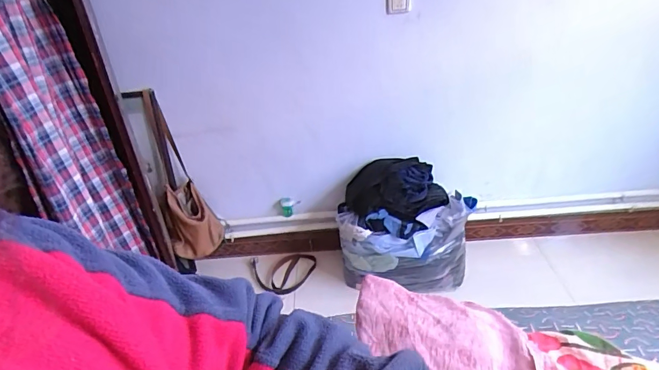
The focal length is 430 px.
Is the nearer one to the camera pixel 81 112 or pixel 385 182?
pixel 81 112

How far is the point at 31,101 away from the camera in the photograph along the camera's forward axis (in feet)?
3.040

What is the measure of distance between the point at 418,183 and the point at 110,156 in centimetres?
102.9

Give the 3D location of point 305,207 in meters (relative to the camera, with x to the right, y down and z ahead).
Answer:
(-0.098, 0.091, 1.755)

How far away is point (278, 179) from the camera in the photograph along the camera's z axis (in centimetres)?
182.7

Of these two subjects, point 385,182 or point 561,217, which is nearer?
point 385,182

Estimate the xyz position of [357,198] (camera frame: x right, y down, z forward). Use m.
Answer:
(0.103, 0.051, 1.601)

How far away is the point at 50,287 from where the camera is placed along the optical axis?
21.2 centimetres

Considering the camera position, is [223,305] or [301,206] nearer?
[223,305]

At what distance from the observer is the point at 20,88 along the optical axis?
35.55 inches

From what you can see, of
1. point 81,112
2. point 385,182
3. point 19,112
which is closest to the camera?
point 19,112

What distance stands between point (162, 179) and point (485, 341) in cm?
132.6

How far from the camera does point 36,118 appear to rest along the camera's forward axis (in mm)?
943

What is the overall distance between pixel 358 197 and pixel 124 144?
803 mm

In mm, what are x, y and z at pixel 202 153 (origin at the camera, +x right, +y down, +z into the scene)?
(-528, -132, 1775)

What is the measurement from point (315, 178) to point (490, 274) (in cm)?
92.8

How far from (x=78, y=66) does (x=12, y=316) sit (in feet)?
3.590

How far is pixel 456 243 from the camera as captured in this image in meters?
1.644

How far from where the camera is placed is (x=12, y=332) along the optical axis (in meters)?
0.193

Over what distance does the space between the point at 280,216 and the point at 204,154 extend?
41.1 centimetres

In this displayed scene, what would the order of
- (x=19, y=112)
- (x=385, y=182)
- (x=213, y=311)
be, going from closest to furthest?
(x=213, y=311) < (x=19, y=112) < (x=385, y=182)

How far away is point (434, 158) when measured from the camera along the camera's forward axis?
1.752 metres

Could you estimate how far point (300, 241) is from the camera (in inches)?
73.18
